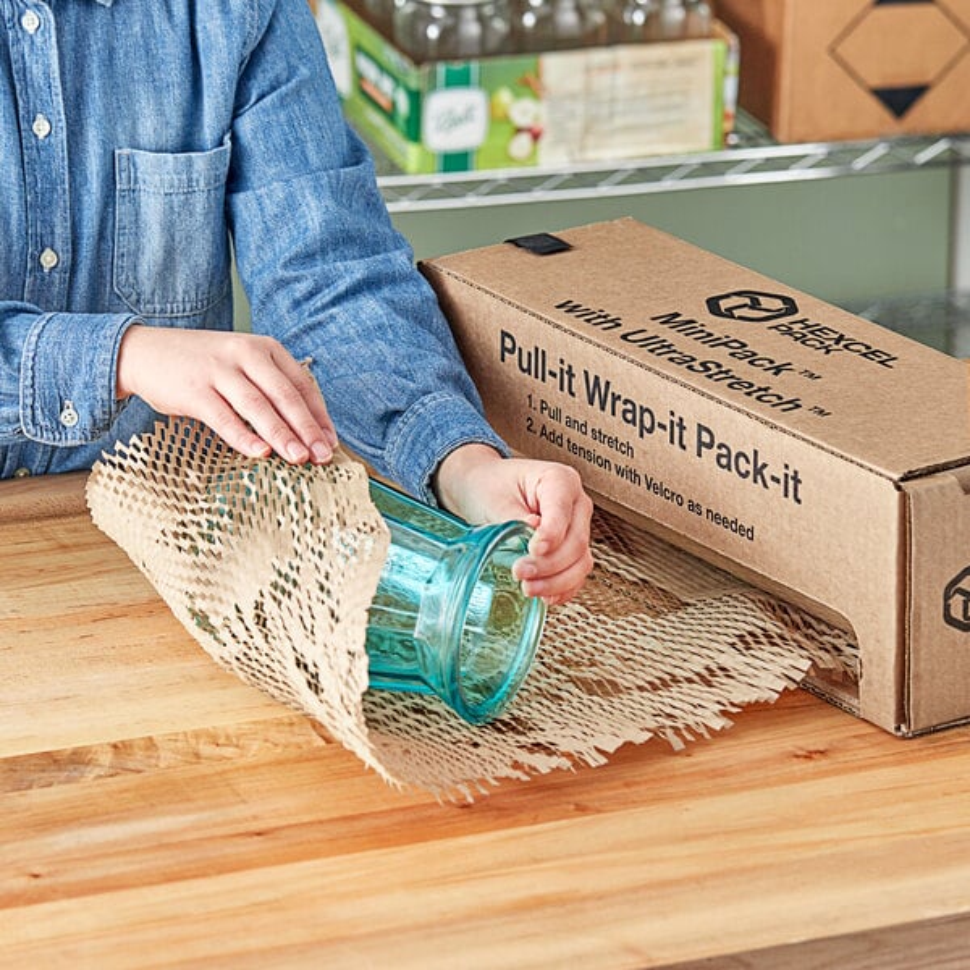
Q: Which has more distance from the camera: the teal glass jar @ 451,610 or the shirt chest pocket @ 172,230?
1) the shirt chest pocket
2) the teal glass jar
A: 1) the shirt chest pocket
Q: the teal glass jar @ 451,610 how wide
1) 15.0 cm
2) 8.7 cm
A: 1) 15.0 cm
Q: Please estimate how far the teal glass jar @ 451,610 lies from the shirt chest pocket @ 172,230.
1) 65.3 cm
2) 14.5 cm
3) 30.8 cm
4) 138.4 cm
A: 1) 65.3 cm
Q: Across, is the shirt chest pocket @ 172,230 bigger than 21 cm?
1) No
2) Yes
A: 1) No
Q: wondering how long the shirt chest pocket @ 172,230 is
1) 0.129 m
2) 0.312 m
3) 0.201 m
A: 1) 0.129 m
